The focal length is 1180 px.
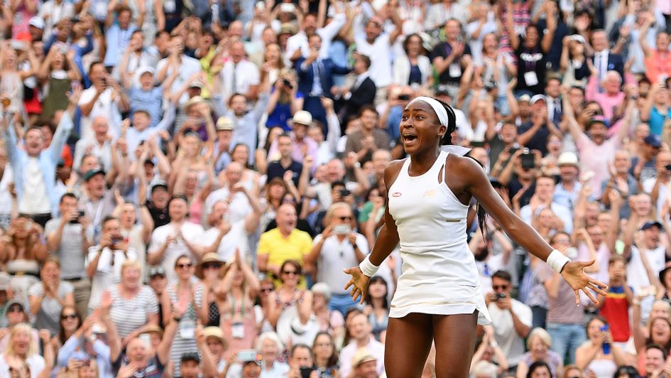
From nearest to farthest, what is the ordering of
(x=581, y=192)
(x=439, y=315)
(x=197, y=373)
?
1. (x=439, y=315)
2. (x=197, y=373)
3. (x=581, y=192)

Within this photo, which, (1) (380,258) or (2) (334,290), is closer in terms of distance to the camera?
(1) (380,258)

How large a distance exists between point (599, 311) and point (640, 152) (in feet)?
10.1

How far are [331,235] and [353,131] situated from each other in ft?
8.44

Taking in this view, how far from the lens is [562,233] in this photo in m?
11.5

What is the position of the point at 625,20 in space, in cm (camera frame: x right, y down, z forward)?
(418, -243, 1705)

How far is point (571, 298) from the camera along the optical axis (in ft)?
37.5

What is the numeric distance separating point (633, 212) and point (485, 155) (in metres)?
1.71

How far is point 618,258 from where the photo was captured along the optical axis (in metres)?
11.6

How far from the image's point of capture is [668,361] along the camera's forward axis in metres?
10.1

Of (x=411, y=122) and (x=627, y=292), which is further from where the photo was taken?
(x=627, y=292)

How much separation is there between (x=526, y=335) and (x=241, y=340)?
8.72ft

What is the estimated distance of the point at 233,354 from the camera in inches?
405

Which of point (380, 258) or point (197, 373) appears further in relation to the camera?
point (197, 373)

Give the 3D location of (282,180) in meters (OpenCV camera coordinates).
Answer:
(-0.56, -0.09, 12.67)

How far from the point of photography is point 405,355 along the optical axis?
6.12 metres

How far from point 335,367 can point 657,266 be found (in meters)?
3.74

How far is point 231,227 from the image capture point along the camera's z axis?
11.9m

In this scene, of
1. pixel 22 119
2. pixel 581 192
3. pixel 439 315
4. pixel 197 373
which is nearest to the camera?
pixel 439 315

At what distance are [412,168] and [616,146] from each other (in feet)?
27.8

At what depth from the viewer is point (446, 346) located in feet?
19.5

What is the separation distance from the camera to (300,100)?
14664mm

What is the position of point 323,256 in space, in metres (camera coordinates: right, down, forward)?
(-0.12, 0.66, 11.62)
